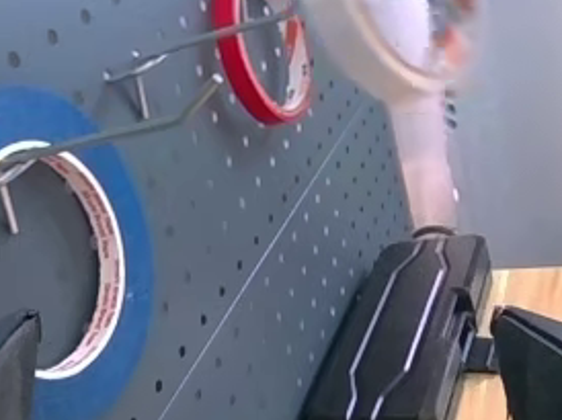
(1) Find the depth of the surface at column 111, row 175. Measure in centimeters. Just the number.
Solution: 32.9
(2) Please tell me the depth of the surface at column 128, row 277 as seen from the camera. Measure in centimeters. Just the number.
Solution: 33.1
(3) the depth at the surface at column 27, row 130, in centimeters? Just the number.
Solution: 28.7
